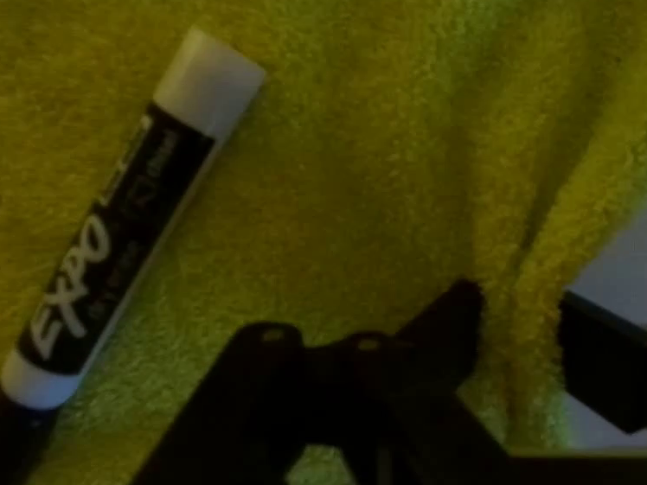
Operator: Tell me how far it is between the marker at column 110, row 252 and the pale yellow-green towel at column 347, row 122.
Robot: approx. 6.2cm
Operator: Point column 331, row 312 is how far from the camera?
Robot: approx. 16.1cm
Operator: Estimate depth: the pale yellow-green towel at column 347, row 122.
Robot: approx. 15.0cm
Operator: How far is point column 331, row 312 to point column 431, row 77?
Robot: approx. 6.3cm
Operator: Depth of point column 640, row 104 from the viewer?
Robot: approx. 13.6cm
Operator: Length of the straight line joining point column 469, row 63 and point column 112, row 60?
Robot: approx. 8.3cm
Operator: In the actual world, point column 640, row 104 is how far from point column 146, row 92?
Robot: approx. 11.4cm
